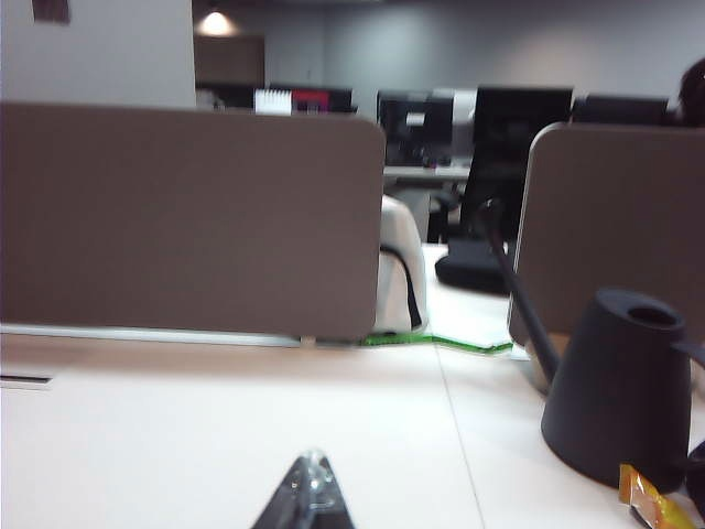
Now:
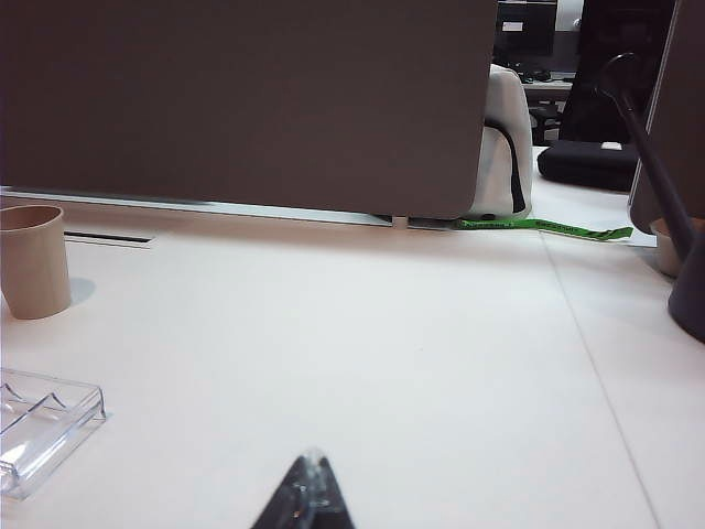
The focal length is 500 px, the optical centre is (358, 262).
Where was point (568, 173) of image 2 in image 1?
[462, 279]
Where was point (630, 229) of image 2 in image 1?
[511, 345]
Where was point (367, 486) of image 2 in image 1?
out of view
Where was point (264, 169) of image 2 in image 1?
[174, 296]
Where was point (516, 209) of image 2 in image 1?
[413, 326]
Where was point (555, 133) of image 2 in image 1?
[457, 215]
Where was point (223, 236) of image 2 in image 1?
[129, 369]
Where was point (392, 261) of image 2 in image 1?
[300, 390]
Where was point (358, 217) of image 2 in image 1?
[269, 339]
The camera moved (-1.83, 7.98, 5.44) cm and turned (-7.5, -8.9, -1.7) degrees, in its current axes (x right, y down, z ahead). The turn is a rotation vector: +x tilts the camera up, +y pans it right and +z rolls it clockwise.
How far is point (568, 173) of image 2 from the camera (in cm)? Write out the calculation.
Same point in image 1: (462, 279)
Lens distortion: small
Corrected for the turn = (462, 279) rotated by (7.5, 8.9, 1.7) degrees = (548, 217)
Disparity in y = 217 - 173 = 44 px
Pixels from centre = 217 - 262 = -45 px
Depth = (focal length * move down - pixels from centre * move ahead) / disparity = (500 * 7.98 - (-45) * 5.44) / 44 = (3990 - (-244.8)) / 44 = 4234.8 / 44 = 96.2 cm
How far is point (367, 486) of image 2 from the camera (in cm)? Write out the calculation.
Same point in image 1: out of view, so can't triangulate
Depth by eye: about 30.2 cm
